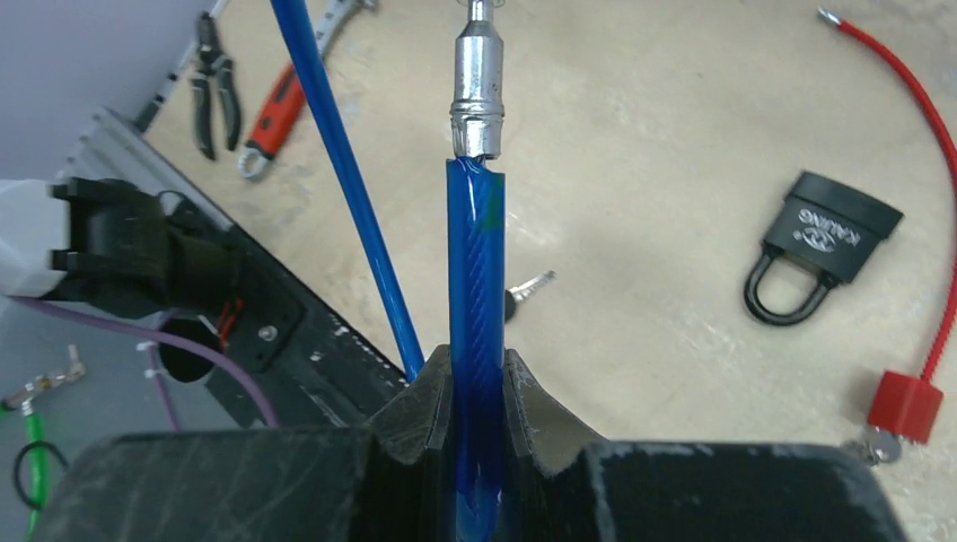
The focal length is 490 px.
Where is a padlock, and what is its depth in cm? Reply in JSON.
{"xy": [832, 225], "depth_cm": 27.5}
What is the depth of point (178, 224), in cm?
47.1
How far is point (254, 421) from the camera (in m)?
0.414
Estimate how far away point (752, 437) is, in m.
0.294
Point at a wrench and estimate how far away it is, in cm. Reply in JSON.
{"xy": [277, 117], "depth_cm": 45.4}
